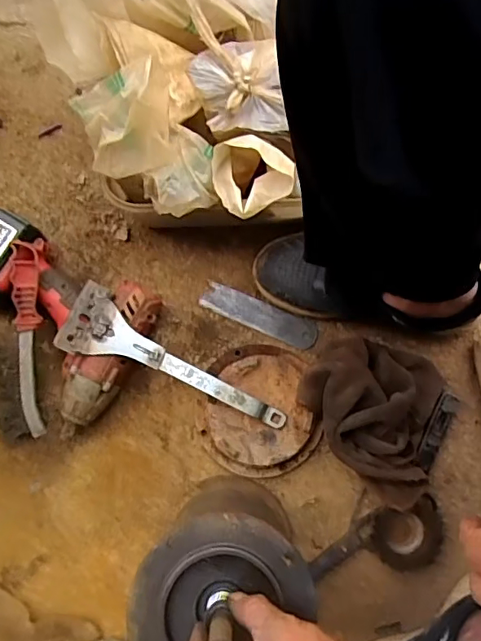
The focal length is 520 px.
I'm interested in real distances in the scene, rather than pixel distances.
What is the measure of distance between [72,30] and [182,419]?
43.0 cm

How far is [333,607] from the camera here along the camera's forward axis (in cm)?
60.9

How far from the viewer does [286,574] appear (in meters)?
0.42

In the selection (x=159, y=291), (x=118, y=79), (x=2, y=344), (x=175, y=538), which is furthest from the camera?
(x=159, y=291)

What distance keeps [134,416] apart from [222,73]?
39.6cm

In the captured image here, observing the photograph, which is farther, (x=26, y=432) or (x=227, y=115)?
(x=26, y=432)

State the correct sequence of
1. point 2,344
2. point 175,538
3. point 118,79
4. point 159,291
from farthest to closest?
1. point 159,291
2. point 2,344
3. point 118,79
4. point 175,538

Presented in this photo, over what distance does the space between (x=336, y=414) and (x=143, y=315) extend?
245 mm

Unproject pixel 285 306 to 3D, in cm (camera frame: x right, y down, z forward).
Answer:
(5.6, -1.7, 64.0)

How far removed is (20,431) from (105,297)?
0.19 meters

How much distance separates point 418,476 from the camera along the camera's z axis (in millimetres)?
576

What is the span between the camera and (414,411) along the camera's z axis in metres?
0.59

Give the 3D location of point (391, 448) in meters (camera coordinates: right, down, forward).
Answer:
(0.166, 0.140, 0.570)

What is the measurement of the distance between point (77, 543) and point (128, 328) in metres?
0.26

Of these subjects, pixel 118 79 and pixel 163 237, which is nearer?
pixel 118 79

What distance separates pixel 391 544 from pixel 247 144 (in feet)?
1.52

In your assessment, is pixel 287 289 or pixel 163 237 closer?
pixel 287 289

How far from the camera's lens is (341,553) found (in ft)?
1.98

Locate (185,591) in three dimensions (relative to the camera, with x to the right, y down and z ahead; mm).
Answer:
(-44, 219, 426)

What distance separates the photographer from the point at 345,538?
2.004 ft

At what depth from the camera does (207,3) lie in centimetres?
55.0

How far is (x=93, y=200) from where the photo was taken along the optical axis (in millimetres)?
680

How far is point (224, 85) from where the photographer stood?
0.53 metres
